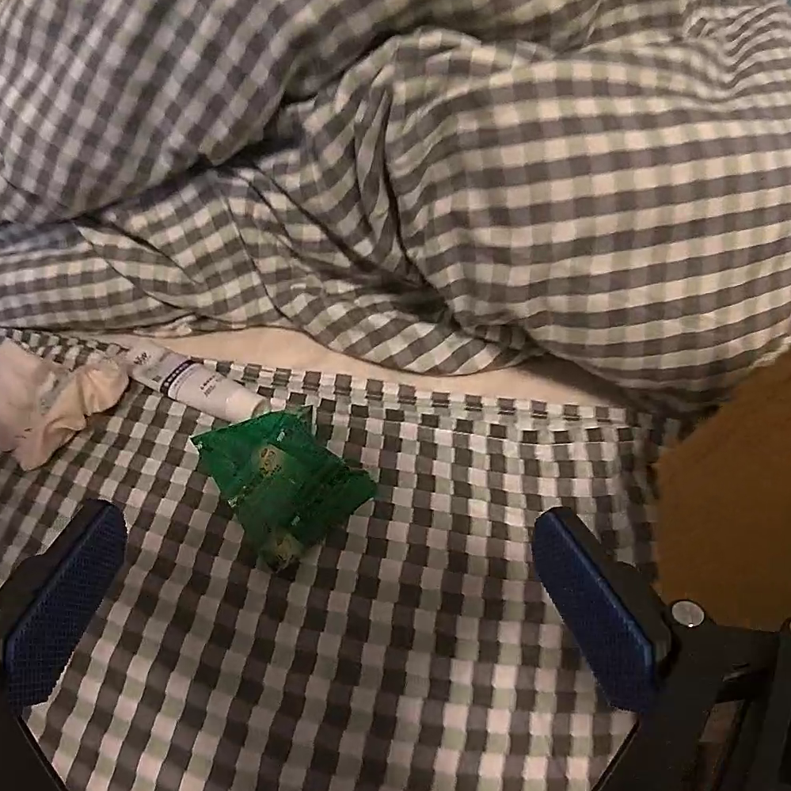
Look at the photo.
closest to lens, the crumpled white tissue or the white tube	the crumpled white tissue
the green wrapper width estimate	5 cm
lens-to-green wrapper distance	21 cm
